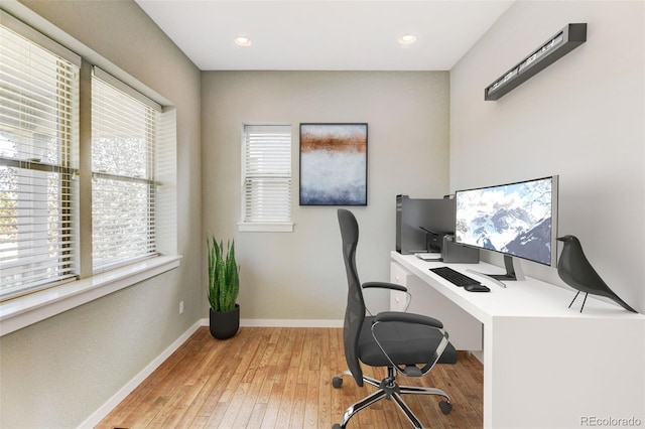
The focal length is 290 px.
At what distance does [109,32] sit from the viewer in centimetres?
174

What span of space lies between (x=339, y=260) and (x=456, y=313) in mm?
1188

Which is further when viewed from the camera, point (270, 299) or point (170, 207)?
point (270, 299)

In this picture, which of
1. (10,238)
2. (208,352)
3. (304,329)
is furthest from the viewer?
(304,329)

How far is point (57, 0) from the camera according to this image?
1415 millimetres

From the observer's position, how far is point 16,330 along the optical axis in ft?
4.02

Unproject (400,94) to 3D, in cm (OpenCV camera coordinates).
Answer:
(80, -123, 297)

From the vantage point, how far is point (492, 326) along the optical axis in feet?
3.75

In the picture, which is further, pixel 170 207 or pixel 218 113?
pixel 218 113

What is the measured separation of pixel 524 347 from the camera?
114 centimetres

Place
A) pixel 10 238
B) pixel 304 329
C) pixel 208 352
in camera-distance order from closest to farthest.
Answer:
1. pixel 10 238
2. pixel 208 352
3. pixel 304 329

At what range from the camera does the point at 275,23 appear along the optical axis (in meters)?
2.19

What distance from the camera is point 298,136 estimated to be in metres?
2.98

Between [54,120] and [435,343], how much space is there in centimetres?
230

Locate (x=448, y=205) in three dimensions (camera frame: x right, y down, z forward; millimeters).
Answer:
(1152, -78, 2650)

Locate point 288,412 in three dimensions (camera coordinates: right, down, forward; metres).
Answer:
(-0.20, 1.19, 1.75)

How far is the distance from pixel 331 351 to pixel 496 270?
146 cm

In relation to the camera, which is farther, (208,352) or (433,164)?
(433,164)

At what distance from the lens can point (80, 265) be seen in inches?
65.2

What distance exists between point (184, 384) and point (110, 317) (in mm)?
703

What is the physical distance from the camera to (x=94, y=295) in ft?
5.32

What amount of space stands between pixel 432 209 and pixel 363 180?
73 centimetres

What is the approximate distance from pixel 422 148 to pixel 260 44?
181 centimetres
